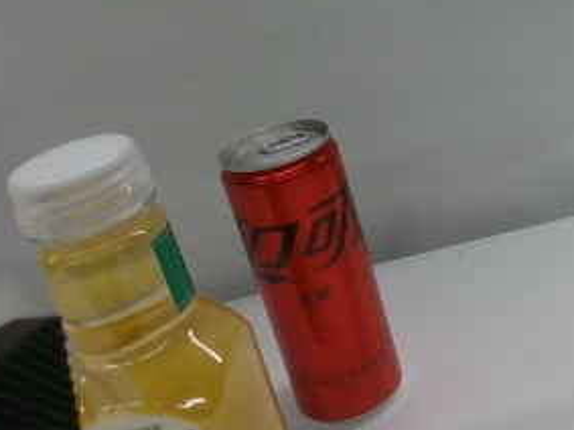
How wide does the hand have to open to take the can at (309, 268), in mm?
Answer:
Around 54 mm
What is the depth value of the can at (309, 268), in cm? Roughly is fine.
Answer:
Around 43 cm
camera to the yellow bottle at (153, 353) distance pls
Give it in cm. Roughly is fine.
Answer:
Around 29 cm
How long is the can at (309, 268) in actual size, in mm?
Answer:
Around 150 mm
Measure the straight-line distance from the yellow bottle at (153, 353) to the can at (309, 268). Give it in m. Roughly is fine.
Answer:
Around 0.14 m
